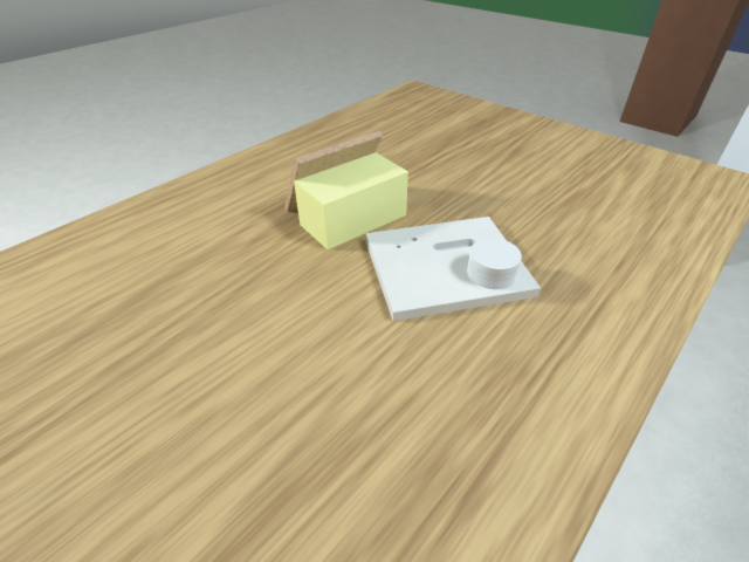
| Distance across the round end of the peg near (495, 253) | 4.5 cm |
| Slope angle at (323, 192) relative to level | 0 deg |
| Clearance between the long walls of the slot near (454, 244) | 1.3 cm |
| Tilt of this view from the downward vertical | 48 deg |
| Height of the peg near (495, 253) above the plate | 2.4 cm |
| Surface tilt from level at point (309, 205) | 90 deg |
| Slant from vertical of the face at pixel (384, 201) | 0 deg |
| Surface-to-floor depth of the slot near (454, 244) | 0.8 cm |
